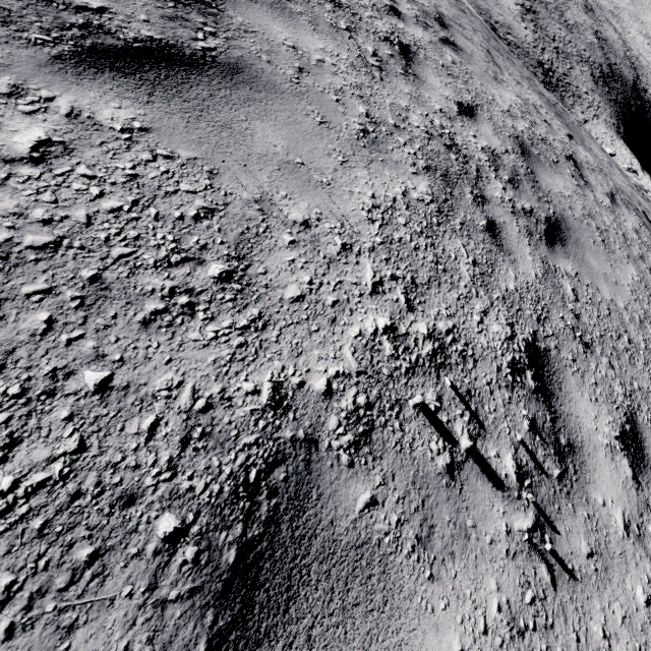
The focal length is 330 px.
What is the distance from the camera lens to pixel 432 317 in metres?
2.01

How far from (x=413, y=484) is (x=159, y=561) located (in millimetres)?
1001

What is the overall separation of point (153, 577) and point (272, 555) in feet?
1.15

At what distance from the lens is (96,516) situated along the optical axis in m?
0.91

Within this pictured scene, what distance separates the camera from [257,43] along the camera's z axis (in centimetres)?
243

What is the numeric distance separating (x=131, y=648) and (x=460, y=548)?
48.4 inches

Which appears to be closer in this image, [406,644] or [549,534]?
[406,644]

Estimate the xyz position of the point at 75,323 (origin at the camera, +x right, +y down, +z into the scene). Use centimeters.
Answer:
(-84, -1, 109)

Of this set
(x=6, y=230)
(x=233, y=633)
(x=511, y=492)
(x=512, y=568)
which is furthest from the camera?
(x=511, y=492)

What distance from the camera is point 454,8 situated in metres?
8.65

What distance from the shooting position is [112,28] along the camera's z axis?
1761 mm

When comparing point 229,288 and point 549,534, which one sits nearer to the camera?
point 229,288

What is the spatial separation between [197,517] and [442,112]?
4.46m

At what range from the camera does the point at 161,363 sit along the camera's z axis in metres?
1.16

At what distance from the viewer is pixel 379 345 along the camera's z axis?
1704 millimetres

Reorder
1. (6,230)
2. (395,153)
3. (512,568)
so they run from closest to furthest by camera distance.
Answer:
(6,230) < (512,568) < (395,153)

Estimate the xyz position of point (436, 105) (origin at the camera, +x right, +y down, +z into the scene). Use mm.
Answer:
(1285, -2541, 3756)

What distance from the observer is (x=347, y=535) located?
1.21 m

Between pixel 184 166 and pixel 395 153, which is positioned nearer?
pixel 184 166

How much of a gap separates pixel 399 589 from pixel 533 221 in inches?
149

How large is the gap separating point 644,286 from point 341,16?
525 centimetres

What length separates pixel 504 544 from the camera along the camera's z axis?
1525 millimetres

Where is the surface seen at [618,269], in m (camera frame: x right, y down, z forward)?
(3.93, -0.76, 4.36)
